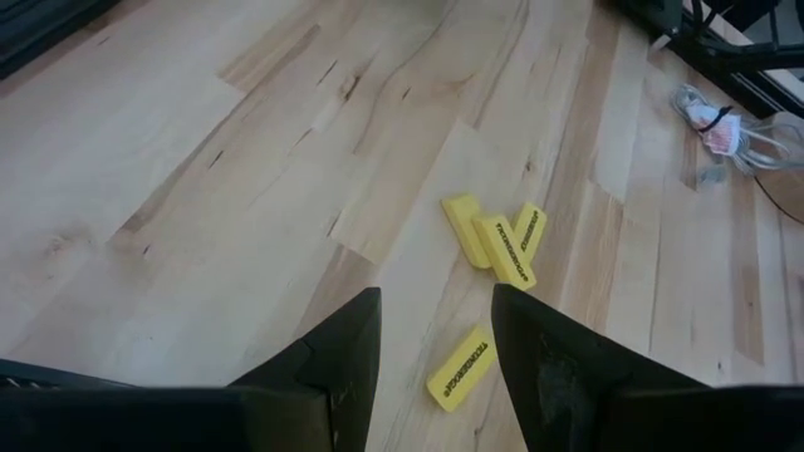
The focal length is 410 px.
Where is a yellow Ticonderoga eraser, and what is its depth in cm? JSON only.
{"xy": [454, 381], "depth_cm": 23.8}
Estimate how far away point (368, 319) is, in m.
0.083
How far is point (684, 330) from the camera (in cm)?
34.1
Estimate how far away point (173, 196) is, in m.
0.227
